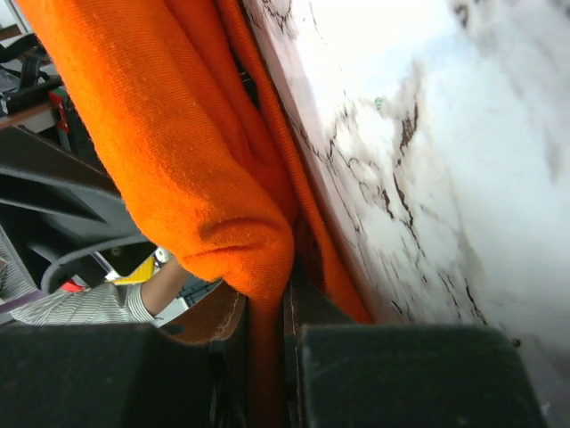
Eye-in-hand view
Input: Give the depth of the spot at <306, 274> relative to the camera. (Unit: inches) Number only.
Output: 4.7
Input: Compute the depth of the spot at <190, 213> in camera coordinates. (Unit: inches) Number only.
Output: 3.9
Input: 4.5in: is the spot at <73, 18> farther than that from the camera? True or false?
Output: false
Input: Guess how far the spot at <208, 365> is from the lens. (Unit: inches) Number only.
Output: 2.2
Input: How far away does the spot at <330, 172> sit from the point where this was shot (inches)? Number only.
Output: 3.8
Input: Estimate the distance between the camera and the spot at <360, 211>. (Unit: inches) Number only.
Output: 3.6
Input: How far is the spot at <73, 18> to the spot at <306, 274> (inches)? Number only.
Output: 3.8
Input: Is the gap between the camera and the spot at <202, 109> smaller than 2in? True or false?
Output: false
